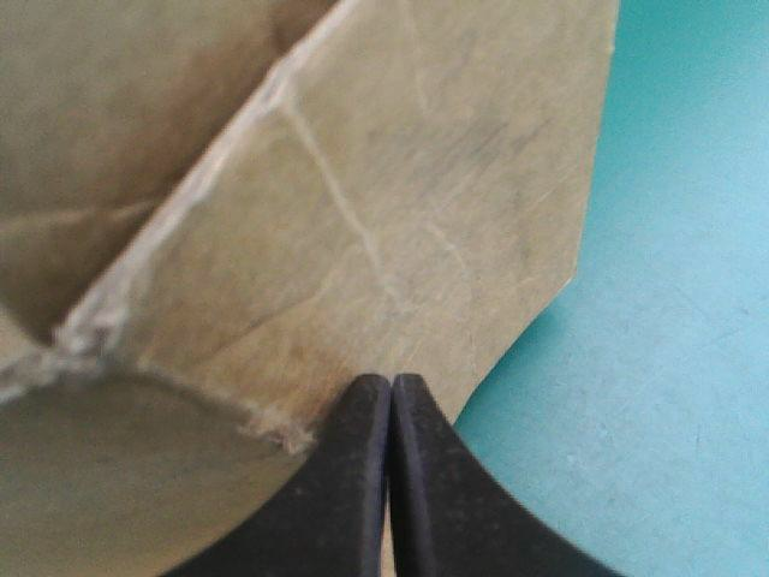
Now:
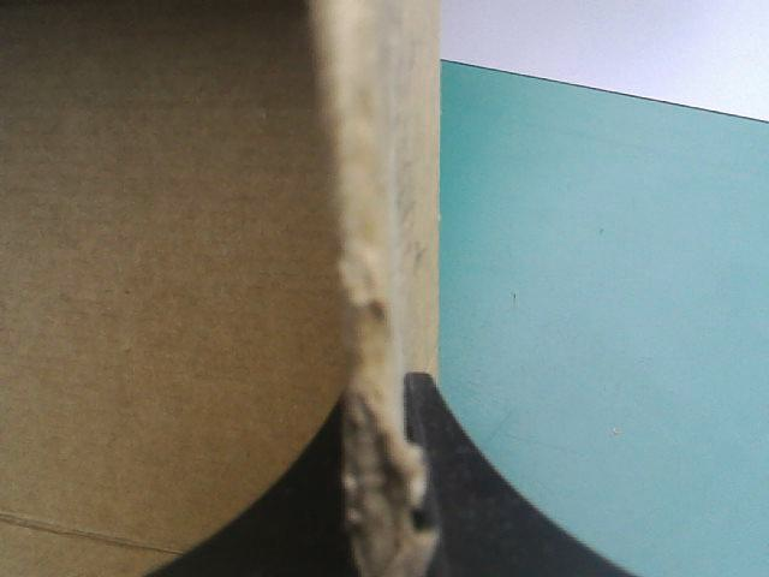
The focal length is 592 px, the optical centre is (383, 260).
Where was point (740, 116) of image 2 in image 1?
out of view
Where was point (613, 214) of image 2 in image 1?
out of view
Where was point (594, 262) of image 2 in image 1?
out of view
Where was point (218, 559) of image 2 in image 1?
on the gripper
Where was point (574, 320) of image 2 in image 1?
out of view
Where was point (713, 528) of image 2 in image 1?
out of view
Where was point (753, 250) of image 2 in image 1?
out of view
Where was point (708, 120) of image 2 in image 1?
out of view
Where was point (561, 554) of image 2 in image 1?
on the gripper
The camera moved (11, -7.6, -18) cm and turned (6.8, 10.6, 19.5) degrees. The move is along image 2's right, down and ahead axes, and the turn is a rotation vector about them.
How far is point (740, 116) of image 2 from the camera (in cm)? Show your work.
Same point in image 1: out of view, so can't triangulate
Depth: about 48.9 cm
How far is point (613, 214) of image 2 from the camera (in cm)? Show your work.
Same point in image 1: out of view, so can't triangulate
Depth: about 46.7 cm
